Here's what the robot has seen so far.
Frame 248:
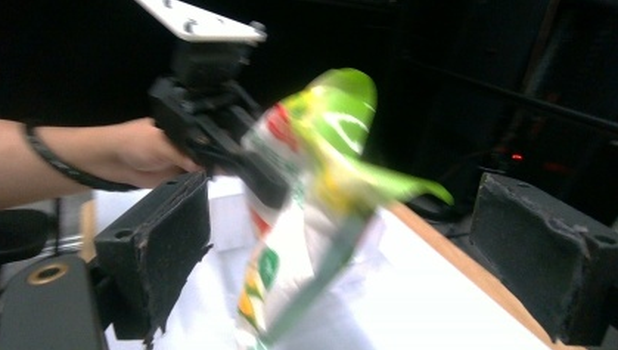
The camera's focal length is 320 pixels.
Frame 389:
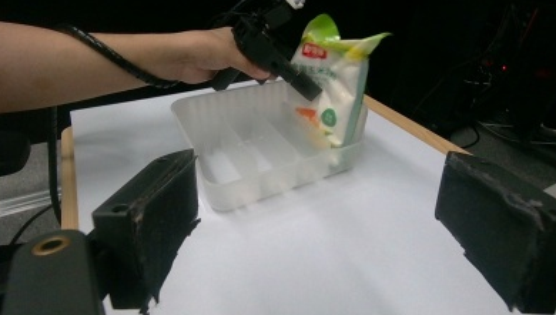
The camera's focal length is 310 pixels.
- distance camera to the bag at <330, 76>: 0.387 m
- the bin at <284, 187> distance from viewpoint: 0.388 m
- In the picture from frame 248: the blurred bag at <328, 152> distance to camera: 0.149 m
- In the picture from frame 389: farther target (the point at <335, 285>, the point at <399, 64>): the point at <399, 64>
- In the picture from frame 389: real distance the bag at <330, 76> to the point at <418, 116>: 1.375 m
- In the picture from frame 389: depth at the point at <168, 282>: 0.295 m
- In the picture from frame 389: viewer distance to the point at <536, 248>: 0.062 m
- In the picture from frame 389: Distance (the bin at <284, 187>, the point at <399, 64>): 1.319 m
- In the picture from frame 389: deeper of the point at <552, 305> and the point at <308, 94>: the point at <308, 94>
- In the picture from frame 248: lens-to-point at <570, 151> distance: 1.749 m
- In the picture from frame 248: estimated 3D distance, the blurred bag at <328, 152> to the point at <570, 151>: 2.144 m
